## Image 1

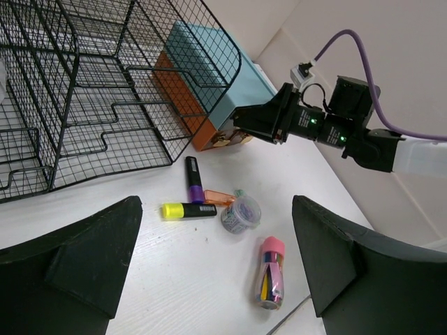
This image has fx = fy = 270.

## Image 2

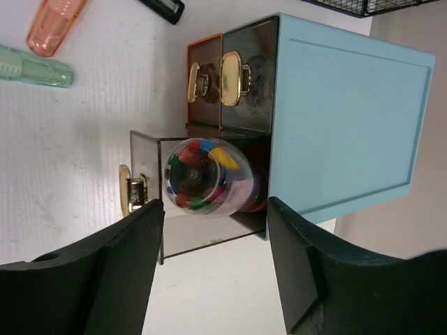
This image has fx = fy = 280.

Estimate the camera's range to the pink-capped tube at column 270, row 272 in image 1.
About 47.3 cm.
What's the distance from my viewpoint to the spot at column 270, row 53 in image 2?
Somewhere near 18.7 cm.
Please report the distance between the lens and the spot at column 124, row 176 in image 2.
It's roughly 18.3 cm from the lens.
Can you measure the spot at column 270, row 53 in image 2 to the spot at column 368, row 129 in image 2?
Looks like 13.5 cm.
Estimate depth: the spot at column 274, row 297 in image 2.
47.3 cm from the camera.
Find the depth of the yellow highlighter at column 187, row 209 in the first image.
Maybe 47.8 cm.
